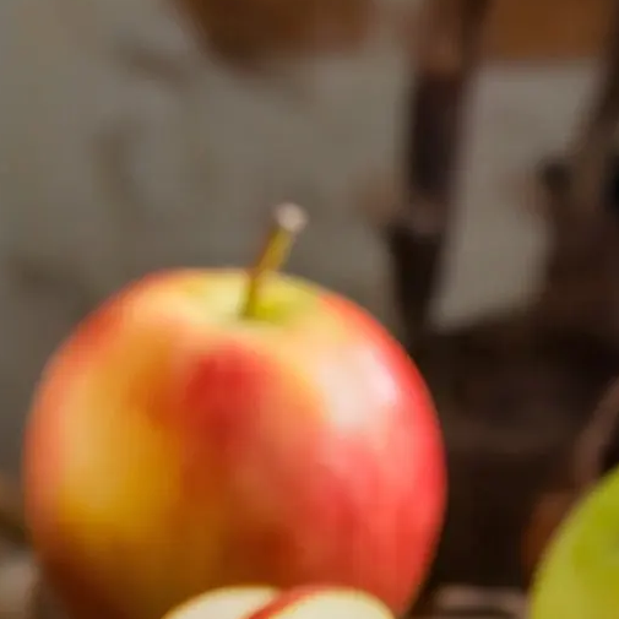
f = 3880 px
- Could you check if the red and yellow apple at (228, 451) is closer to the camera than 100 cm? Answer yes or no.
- yes
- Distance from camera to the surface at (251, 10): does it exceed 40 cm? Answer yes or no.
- yes
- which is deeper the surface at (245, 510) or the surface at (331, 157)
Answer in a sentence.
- Seen from the camera, of the surface at (245, 510) and the surface at (331, 157) the further one is the surface at (331, 157).
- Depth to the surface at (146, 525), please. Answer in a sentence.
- The camera is separated from the surface at (146, 525) by 68.8 cm.
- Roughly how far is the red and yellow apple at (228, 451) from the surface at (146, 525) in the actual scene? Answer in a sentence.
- distance from the red and yellow apple at (228, 451) to the surface at (146, 525) is roughly 2.2 cm
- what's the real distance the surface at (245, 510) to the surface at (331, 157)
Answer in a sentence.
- The direct distance between the surface at (245, 510) and the surface at (331, 157) works out to 30.1 cm.
